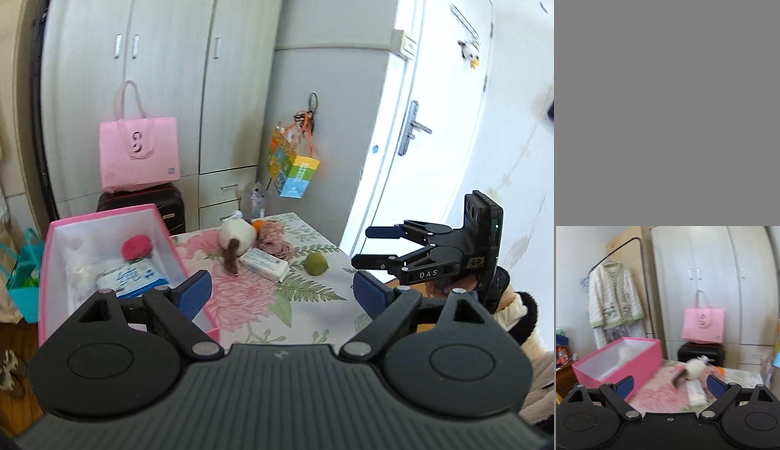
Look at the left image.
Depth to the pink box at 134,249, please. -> 396 millimetres.
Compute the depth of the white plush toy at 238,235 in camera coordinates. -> 481 millimetres.
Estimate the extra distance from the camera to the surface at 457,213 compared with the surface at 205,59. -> 460 millimetres.
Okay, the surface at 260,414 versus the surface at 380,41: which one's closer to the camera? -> The surface at 260,414.
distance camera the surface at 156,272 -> 398 millimetres.
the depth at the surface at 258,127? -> 1276 millimetres.
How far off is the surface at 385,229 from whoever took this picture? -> 347 millimetres.
